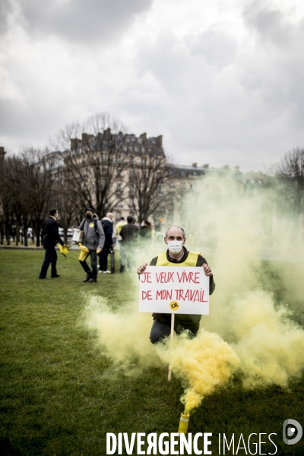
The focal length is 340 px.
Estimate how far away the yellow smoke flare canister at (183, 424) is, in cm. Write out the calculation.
Opposite edges: (185, 413), (182, 433)
True span ≈ 16.5 cm
Span in the image = √((185 - 182)² + (433 - 413)²) = 20 px
Distance = focal length × true span / span in the image = 340 × 16.5 / 20 = 280.5 cm
